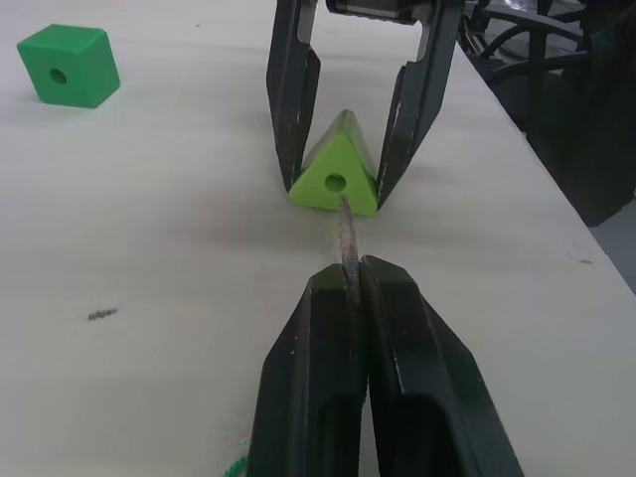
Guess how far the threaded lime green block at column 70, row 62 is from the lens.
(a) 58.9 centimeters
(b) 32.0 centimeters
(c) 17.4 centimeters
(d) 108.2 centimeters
c
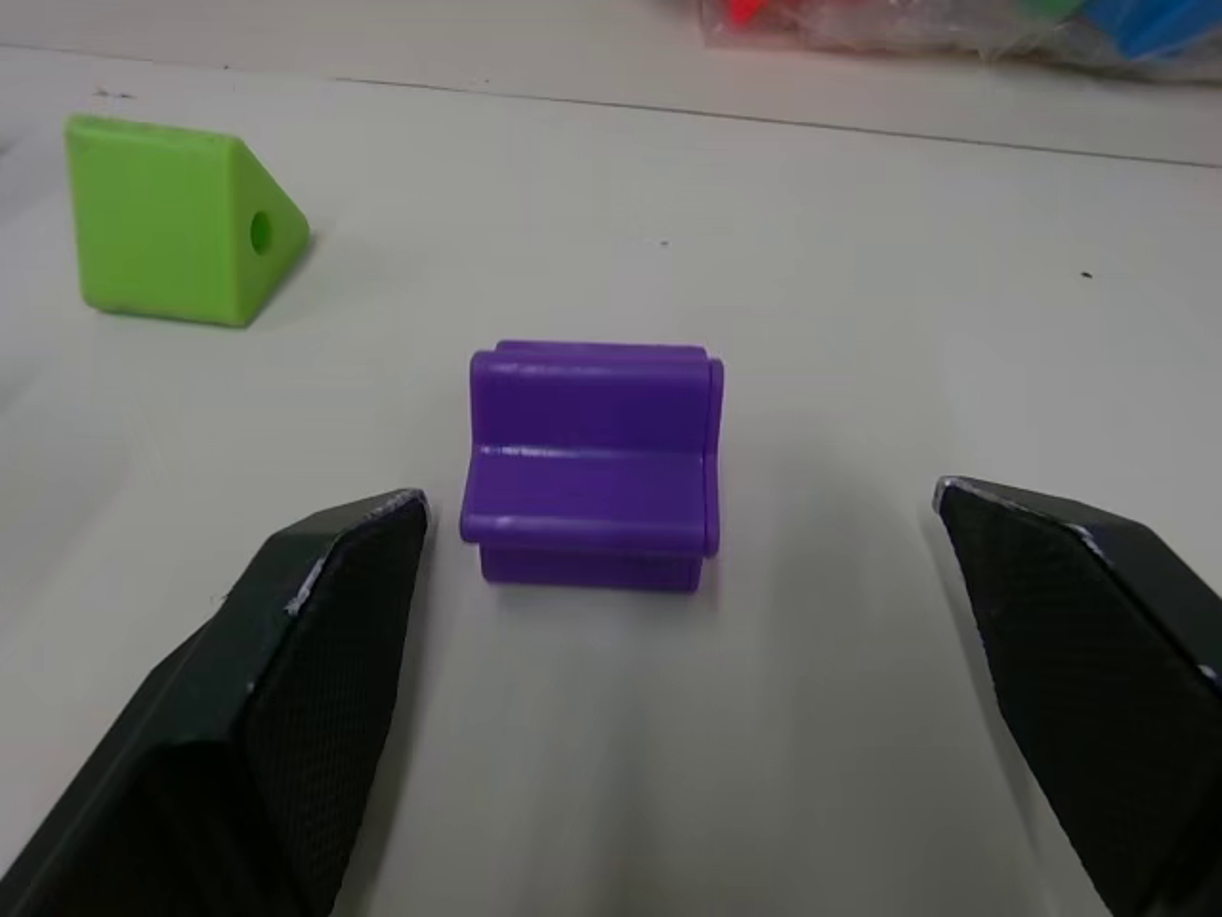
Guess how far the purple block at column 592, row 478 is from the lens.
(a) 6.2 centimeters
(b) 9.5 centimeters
b
